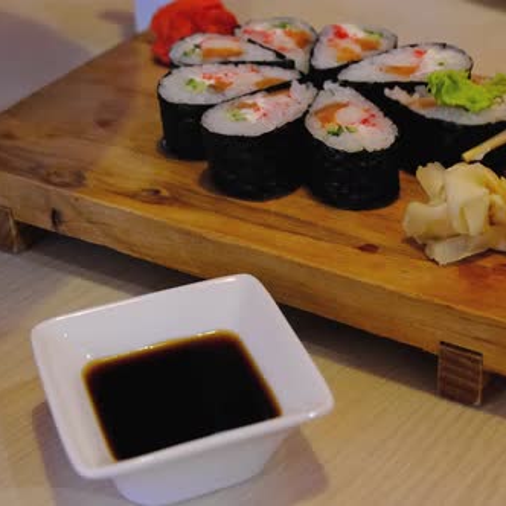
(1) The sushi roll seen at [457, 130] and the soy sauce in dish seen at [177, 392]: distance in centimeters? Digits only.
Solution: 14.3
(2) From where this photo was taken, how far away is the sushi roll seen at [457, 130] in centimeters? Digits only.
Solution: 54.2
